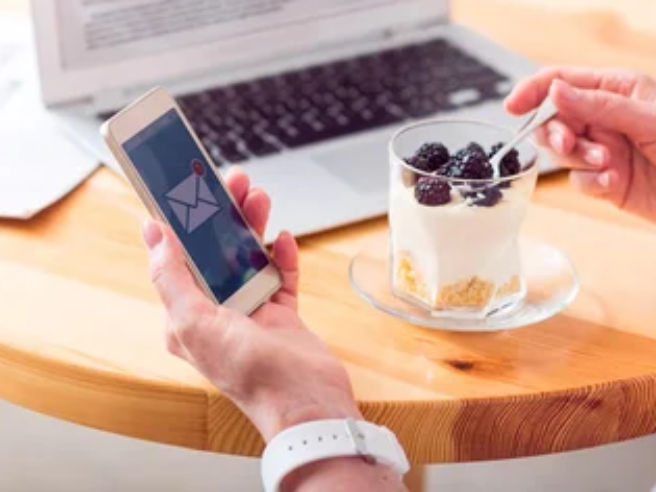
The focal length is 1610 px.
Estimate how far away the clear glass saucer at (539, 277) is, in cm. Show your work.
Edges: (358, 294), (579, 278)
Actual span ≈ 15.4 cm
Apparent span = √((579 − 358)² + (294 − 278)²) = 222 px
Distance from the camera = focal length × actual span ÷ apparent span = 1610 × 15.4 ÷ 222 = 111.7 cm
